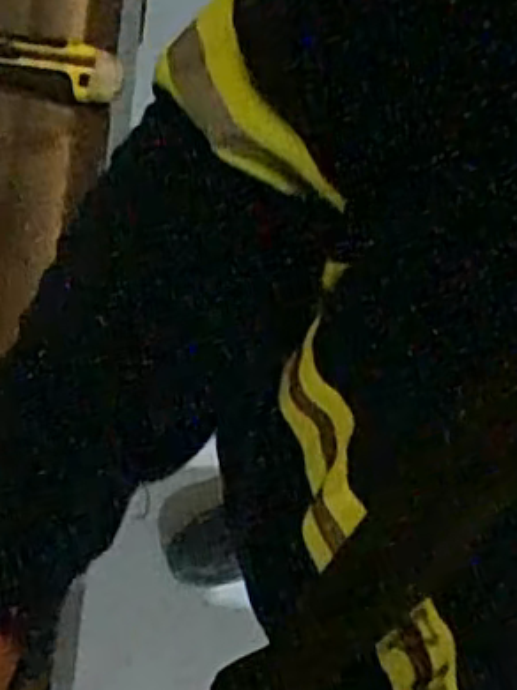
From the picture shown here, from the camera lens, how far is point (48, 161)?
75.8 centimetres

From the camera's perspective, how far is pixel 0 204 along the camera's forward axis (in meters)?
0.791

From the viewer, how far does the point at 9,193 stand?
30.72 inches

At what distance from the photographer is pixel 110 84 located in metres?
0.738

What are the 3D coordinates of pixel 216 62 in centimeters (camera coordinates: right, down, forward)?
(-1.5, -9.8, 34.7)

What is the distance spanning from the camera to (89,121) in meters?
0.746

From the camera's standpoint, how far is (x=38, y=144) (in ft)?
2.459

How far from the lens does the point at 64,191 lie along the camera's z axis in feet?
2.552

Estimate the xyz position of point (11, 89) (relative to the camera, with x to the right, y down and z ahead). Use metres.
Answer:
(-0.184, -0.190, 0.736)

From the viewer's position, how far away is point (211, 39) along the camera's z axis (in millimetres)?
356

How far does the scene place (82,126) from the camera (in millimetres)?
745
